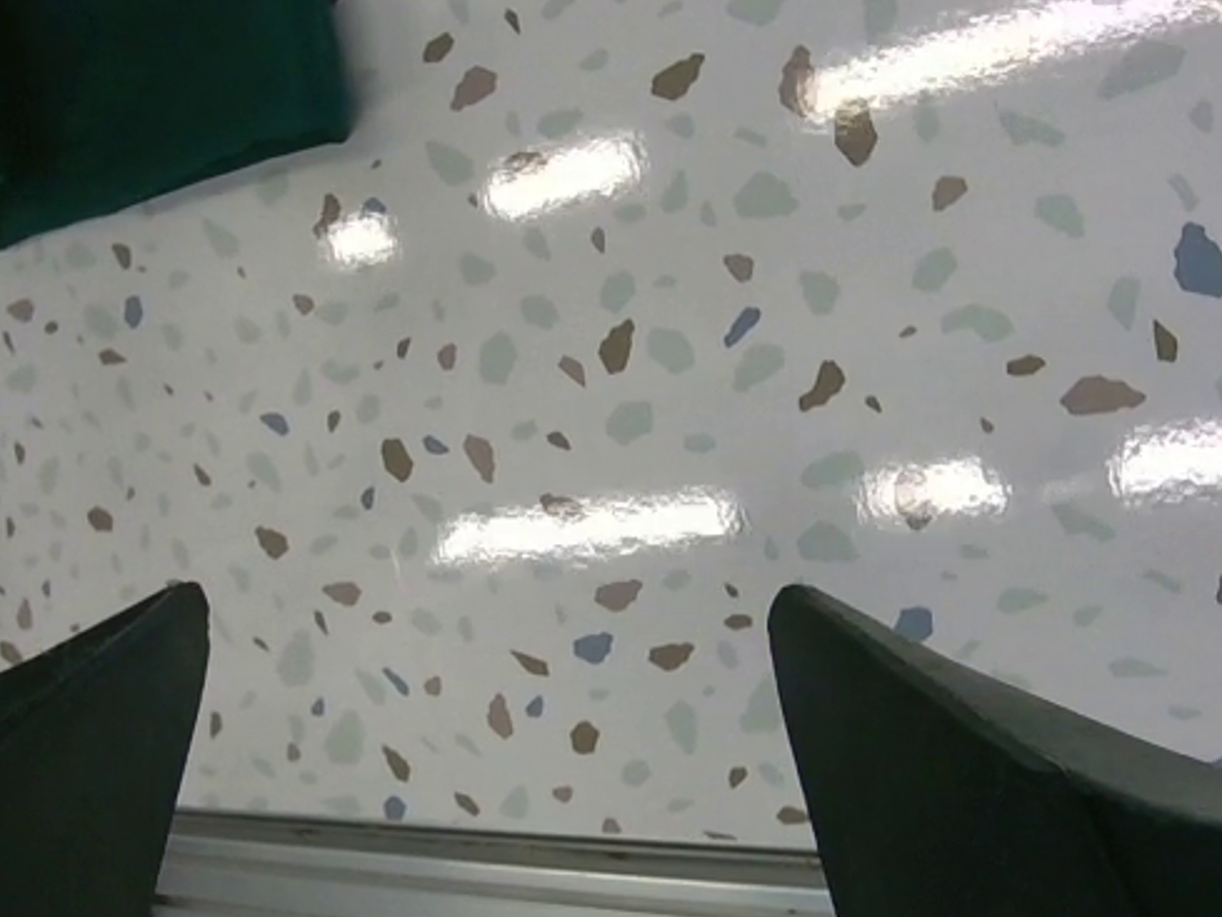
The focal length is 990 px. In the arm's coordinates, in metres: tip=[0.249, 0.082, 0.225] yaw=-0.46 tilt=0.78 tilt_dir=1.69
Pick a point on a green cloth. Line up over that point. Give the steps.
Green cloth: pixel (136, 23)
Going straight down, the gripper lands at: (797, 403)
Gap right in the picture ≈ -0.253 m
Gap up in the picture ≈ 0.137 m
Picture right, in the arm's axes = (cos(yaw), sin(yaw)) = (cos(-0.46), sin(-0.46)) = (0.896, -0.444)
Picture up, in the arm's axes = (-sin(yaw), cos(yaw)) = (0.444, 0.896)
Move = gap right × picture right + gap up × picture up = -0.253 × (0.896, -0.444) + 0.137 × (0.444, 0.896) = (-0.166, 0.235) m
New position = tip + move = (0.249, 0.082) + (-0.166, 0.235) = (0.083, 0.317) m
Length of the move = √((-0.166)² + 0.235²) = 0.288 m
Lined up before moving (within 0.02 m)? 0.288 ≥ 0.02, so no
